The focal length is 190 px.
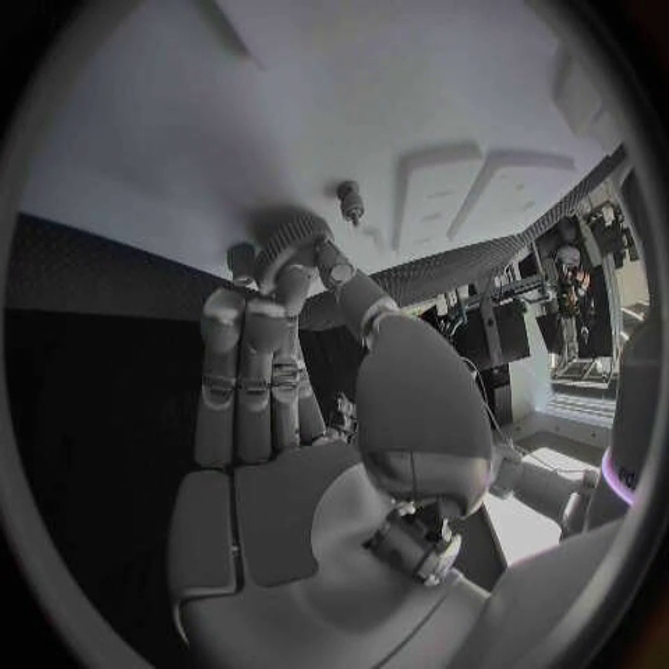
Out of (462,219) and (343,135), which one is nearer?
(343,135)

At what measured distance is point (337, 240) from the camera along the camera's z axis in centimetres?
15.2

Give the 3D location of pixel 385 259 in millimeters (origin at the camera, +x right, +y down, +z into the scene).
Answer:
(69, -72, 216)

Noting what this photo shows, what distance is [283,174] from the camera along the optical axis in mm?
80

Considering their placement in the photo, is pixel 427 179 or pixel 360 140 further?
pixel 427 179

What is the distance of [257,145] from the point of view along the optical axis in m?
0.061

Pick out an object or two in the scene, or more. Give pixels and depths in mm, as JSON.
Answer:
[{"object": "small upright pin", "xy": [351, 202], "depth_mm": 94}]

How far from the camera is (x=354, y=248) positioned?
0.173 m

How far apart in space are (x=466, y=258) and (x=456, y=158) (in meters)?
0.262

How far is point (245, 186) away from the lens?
0.079 meters

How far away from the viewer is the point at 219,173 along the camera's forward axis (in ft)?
0.218

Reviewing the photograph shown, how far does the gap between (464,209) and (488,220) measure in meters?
0.065

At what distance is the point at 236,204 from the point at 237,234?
0.026m

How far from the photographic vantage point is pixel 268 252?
0.108m

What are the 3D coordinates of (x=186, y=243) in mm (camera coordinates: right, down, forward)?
(-95, -48, 98)

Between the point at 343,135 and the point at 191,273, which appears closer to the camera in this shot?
the point at 343,135

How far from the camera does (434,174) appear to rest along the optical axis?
86 millimetres
